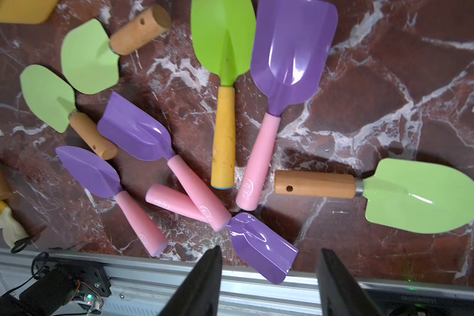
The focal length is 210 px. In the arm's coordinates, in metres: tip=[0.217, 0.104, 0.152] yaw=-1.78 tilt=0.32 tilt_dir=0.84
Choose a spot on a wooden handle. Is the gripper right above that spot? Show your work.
Wooden handle: at (152, 23)
Spot straight below the gripper: (308, 144)
Gap right in the picture ≈ -0.147 m
Gap up in the picture ≈ 0.112 m
Picture right, in the arm's axes = (cos(yaw), sin(yaw)) = (cos(-1.78), sin(-1.78)) = (-0.208, -0.978)
Picture up, in the arm's axes = (-sin(yaw), cos(yaw)) = (0.978, -0.208)
Move = gap right × picture right + gap up × picture up = -0.147 × (-0.208, -0.978) + 0.112 × (0.978, -0.208) = (0.140, 0.120) m
New position = tip + move = (0.217, 0.104) + (0.140, 0.120) = (0.357, 0.224) m
Distance to move = √(0.140² + 0.120²) = 0.184 m
Lined up (within 0.02 m)? 0.184 ≥ 0.02, so no
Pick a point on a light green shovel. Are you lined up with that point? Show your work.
Light green shovel: at (423, 197)
Spot straight below the gripper: (308, 144)
Gap right in the picture ≈ 0.114 m
Gap up in the picture ≈ -0.037 m
Picture right, in the arm's axes = (cos(yaw), sin(yaw)) = (cos(-1.78), sin(-1.78)) = (-0.208, -0.978)
Picture up, in the arm's axes = (-sin(yaw), cos(yaw)) = (0.978, -0.208)
Move = gap right × picture right + gap up × picture up = 0.114 × (-0.208, -0.978) + (-0.037) × (0.978, -0.208) = (-0.060, -0.104) m
New position = tip + move = (0.217, 0.104) + (-0.060, -0.104) = (0.157, 0.000) m
Distance to move = √((-0.060)² + (-0.104)²) = 0.120 m
Lined up (within 0.02 m)? 0.120 ≥ 0.02, so no
